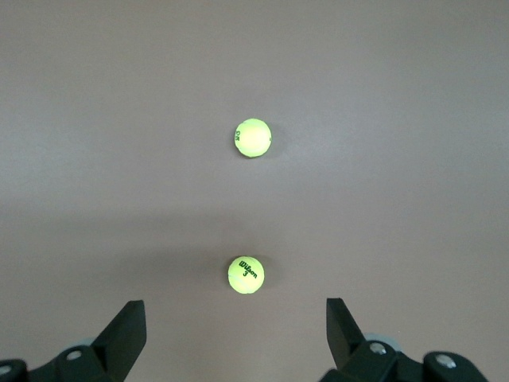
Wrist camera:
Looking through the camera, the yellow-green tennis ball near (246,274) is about 55 cm away.
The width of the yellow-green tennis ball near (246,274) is 6 cm.
